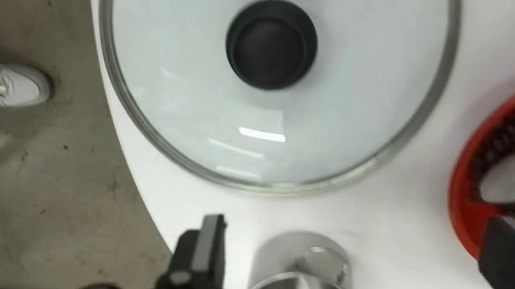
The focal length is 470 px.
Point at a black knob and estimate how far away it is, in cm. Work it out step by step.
Pixel: (272, 31)
Endpoints: (226, 44), (316, 44)
Apparent size = 316 − 226 = 90 px
Actual size ≈ 5.9 cm
Distance = focal length × actual size ÷ apparent size = 470 × 5.9 ÷ 90 = 30.8 cm
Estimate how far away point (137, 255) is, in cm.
139.4
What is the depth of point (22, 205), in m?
1.365
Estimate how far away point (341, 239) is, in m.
0.413
